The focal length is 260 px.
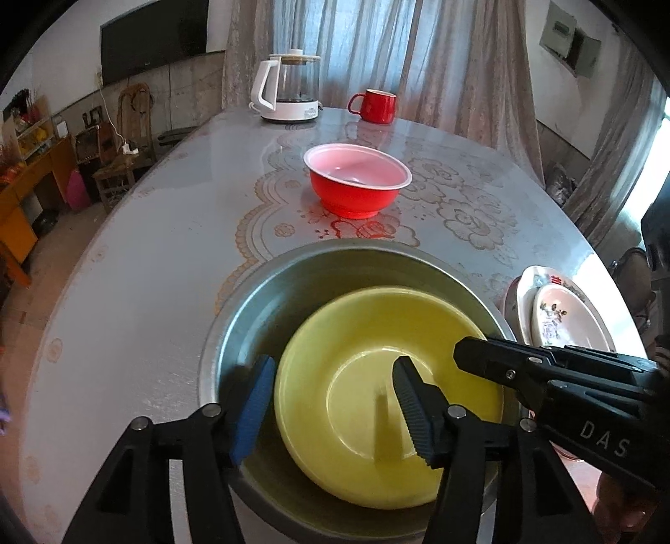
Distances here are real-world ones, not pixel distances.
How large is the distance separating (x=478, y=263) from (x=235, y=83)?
6.000 feet

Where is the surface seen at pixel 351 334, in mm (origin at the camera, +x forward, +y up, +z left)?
(144, -24, -10)

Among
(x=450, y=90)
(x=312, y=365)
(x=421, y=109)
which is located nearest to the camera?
(x=312, y=365)

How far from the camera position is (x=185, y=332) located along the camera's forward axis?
0.528 feet

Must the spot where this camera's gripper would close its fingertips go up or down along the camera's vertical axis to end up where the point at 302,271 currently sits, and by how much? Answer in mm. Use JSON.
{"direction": "up", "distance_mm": 47}

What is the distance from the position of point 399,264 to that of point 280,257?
75 millimetres

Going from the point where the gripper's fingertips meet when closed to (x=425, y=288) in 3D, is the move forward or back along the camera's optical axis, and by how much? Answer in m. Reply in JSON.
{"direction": "forward", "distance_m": 0.031}

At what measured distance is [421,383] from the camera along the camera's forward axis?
0.09m

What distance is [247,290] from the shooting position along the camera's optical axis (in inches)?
4.94

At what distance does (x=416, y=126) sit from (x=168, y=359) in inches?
30.63

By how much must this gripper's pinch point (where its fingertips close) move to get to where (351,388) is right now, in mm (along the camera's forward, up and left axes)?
(9, -20, -11)

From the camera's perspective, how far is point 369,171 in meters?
0.28

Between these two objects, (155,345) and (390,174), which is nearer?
(155,345)

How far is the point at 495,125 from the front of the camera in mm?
1184

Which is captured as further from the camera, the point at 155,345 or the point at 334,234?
the point at 334,234

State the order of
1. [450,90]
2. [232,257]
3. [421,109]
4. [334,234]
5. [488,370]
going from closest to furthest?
[488,370] → [232,257] → [334,234] → [450,90] → [421,109]

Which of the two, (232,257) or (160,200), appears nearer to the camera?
(232,257)

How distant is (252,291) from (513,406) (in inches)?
5.89

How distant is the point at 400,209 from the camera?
28.7cm

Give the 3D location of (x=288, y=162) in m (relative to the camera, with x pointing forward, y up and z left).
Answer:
(0.332, 0.188, 0.065)

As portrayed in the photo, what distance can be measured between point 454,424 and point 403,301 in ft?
0.27

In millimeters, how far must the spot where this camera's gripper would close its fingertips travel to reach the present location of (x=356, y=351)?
22

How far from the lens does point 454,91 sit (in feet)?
3.78

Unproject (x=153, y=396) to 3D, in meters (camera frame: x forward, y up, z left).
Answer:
(0.129, -0.068, 0.119)

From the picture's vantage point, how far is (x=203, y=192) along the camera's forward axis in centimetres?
26.7

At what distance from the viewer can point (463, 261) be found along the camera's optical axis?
0.25 m

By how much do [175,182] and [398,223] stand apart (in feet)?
0.98
